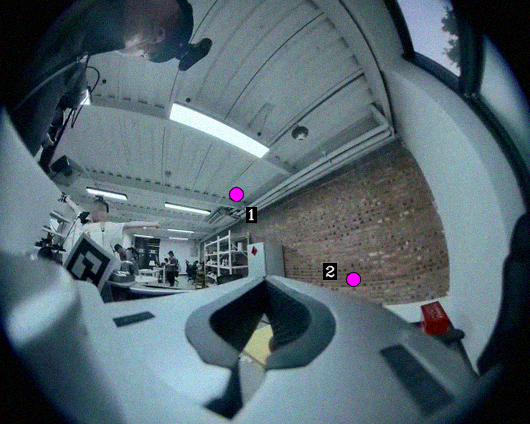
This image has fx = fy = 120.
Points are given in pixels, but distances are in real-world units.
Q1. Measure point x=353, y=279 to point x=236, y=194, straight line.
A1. 293 centimetres

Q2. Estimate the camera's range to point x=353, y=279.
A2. 143 centimetres

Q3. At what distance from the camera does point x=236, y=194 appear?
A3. 308 centimetres

